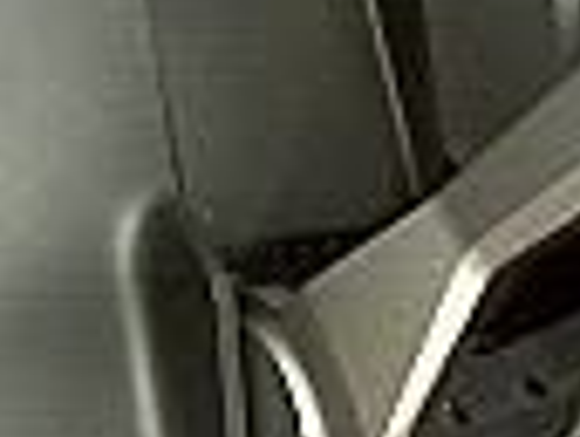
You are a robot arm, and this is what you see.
Question: Give me the depth of the spot at x=412, y=160. (Unit: inches) Roughly is fine. Return JSON.
Answer: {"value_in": 18}

Question: What's the z-distance of the spot at x=426, y=310 from the camera? (Unit: inches) Roughly is fine. Return JSON.
Answer: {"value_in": 9}

Question: Give the depth of the spot at x=255, y=358 relative to the camera. (Unit: inches) Roughly is fine. Return JSON.
Answer: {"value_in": 11}

Question: Work out how far the spot at x=249, y=262 is from the camera's viewpoint. (Unit: inches) Roughly is fine. Return JSON.
Answer: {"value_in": 16}

Question: When you look at this photo, can you tell me which of the two, the spot at x=37, y=242 or the spot at x=351, y=85, is positioned farther away from the camera that took it? Return JSON.
Answer: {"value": "spot at x=351, y=85"}

Question: What is the distance between the camera and the spot at x=194, y=228? (Unit: inches) Roughly is fine. Return JSON.
Answer: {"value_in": 12}

Question: The spot at x=351, y=85 from the spot at x=426, y=310, distance? (Unit: inches) Roughly is fine. Return JSON.
Answer: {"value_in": 10}

